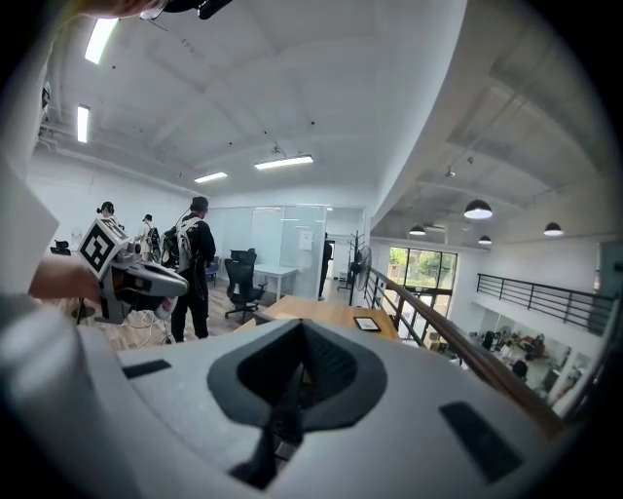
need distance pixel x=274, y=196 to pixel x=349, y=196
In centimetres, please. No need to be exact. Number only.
189
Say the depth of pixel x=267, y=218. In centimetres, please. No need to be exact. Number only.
377
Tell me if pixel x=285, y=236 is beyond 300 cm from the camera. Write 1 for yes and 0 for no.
1
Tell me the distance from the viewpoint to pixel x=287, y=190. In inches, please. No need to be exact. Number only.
140
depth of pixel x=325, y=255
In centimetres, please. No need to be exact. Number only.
334
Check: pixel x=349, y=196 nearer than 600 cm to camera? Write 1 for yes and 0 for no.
1
